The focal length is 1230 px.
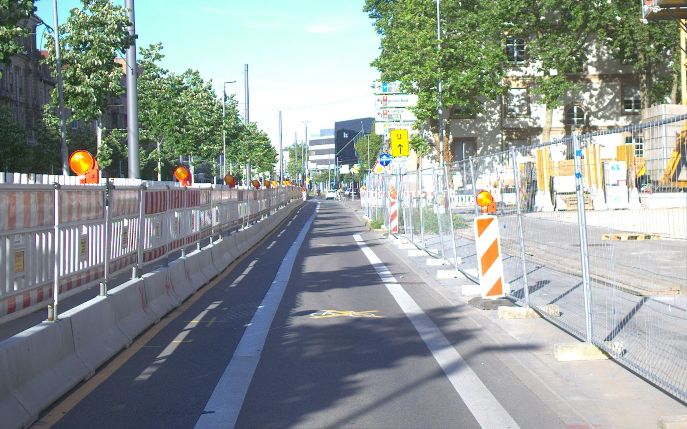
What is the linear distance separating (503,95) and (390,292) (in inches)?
2019

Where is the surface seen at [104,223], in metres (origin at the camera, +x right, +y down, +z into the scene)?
(-2.13, 0.12, 11.02)

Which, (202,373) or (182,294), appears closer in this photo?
(202,373)

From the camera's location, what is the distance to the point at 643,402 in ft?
29.6

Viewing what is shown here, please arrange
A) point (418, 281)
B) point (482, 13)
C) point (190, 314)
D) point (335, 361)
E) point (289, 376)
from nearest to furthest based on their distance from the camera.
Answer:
point (289, 376) → point (335, 361) → point (190, 314) → point (418, 281) → point (482, 13)

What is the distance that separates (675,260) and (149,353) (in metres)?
13.0

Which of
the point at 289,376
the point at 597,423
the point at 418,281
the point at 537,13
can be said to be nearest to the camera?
the point at 597,423

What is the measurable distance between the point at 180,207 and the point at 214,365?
5.96 m

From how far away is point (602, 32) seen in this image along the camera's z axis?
7612cm

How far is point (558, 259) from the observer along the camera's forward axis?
23921 mm

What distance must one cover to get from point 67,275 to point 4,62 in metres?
10.1

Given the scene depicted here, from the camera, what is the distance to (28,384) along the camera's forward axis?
26.4 feet

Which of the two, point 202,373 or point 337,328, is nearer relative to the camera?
point 202,373

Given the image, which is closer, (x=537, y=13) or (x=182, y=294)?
(x=182, y=294)

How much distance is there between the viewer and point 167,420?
8276 mm

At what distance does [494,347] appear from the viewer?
1218 cm

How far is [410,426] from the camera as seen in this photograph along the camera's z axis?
815 centimetres

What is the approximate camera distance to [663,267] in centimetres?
1994

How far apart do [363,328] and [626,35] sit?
61668 millimetres

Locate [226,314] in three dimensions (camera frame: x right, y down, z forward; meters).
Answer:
(-1.40, 1.27, 15.01)

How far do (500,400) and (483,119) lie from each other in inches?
2677

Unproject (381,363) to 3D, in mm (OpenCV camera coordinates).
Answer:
(360, 1374, 11071)

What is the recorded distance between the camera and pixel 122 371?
1038cm
